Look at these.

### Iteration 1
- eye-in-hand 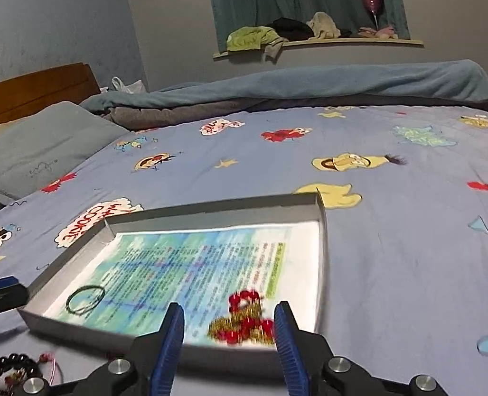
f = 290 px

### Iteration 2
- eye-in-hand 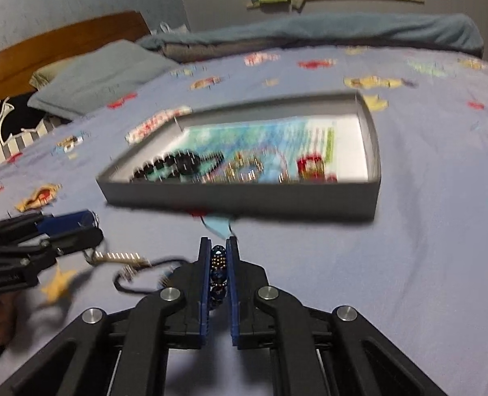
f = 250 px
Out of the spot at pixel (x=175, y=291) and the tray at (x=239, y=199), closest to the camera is the spot at pixel (x=175, y=291).
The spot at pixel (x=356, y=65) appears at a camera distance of 0.56 m.
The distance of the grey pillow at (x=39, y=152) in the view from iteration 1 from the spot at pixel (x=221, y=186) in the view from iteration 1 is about 0.79 m.
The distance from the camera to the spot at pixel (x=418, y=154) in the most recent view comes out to 0.20 m.
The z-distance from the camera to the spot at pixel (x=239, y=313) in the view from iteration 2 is 0.08 m.
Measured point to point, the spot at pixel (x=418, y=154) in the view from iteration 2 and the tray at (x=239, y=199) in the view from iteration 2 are 0.18 m apart.
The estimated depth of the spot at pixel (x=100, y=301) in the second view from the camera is 0.15 m.
